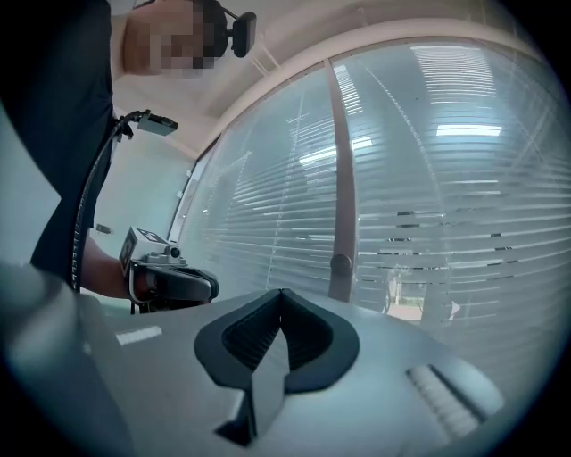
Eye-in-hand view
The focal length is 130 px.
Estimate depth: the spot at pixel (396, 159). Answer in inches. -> The spot at pixel (396, 159) sits about 7.8 inches away.
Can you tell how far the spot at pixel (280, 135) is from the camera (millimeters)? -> Its depth is about 480 millimeters.
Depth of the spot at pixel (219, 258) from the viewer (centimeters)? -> Estimated at 47.1 centimeters.
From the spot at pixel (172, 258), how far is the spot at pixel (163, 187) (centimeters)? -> Roughly 190.4 centimeters.
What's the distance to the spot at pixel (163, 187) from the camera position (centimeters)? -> That's 135.6 centimeters.
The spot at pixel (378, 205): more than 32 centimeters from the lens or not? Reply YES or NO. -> NO
